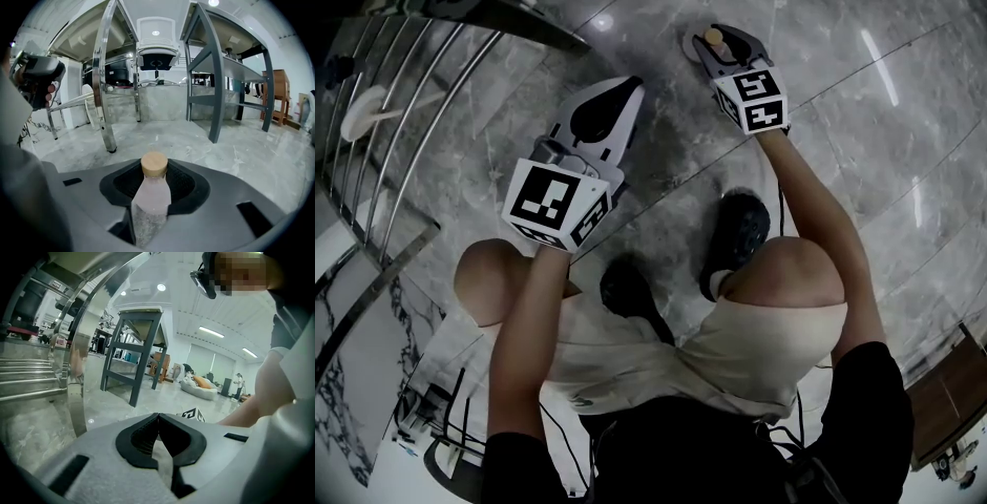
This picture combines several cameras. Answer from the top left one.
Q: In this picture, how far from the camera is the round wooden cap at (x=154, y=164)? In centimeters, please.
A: Depth: 8.5 cm.
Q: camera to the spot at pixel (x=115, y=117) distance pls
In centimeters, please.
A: Looks like 67.5 cm.
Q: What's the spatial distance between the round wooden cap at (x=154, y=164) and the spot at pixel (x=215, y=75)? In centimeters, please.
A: ~37.1 cm
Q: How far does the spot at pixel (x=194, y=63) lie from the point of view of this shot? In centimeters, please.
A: About 36.9 cm.
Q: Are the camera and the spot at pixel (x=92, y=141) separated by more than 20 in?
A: nope
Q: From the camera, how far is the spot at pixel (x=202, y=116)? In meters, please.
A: Close to 0.630 m.
